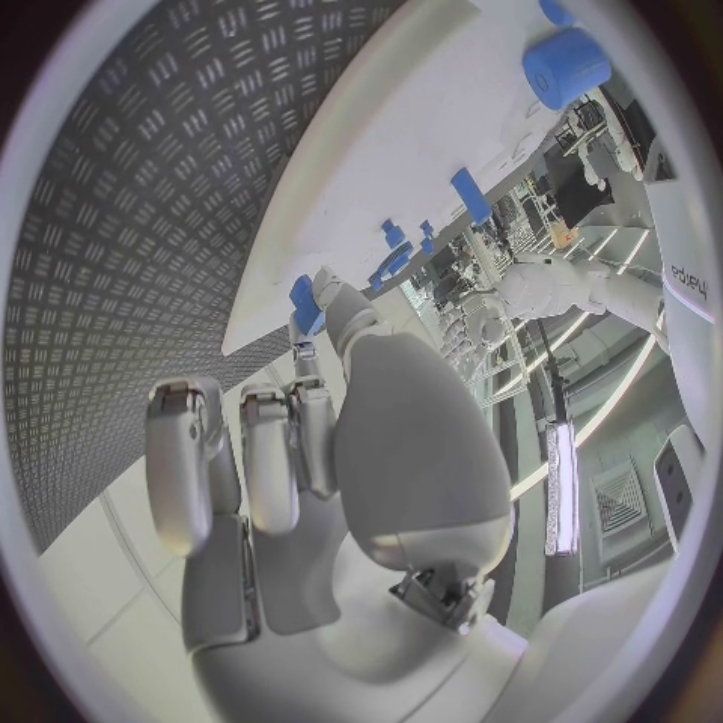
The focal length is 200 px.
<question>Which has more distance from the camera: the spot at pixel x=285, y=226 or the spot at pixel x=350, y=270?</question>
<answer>That would be the spot at pixel x=350, y=270.</answer>
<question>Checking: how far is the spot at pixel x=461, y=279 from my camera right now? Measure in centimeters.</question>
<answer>Its depth is about 185.7 centimeters.</answer>
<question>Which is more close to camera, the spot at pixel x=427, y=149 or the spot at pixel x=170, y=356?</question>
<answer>Pretty sure it's the spot at pixel x=427, y=149.</answer>
